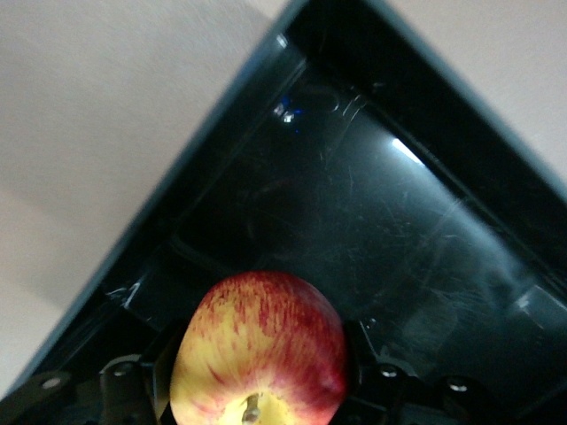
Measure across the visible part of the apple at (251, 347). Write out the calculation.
Real size ≈ 6.2 cm
Edges: (179, 347), (345, 347)
Apparent size = 345 − 179 = 166 px
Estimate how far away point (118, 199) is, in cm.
22.6
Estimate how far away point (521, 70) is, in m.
0.190
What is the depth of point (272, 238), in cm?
22.9
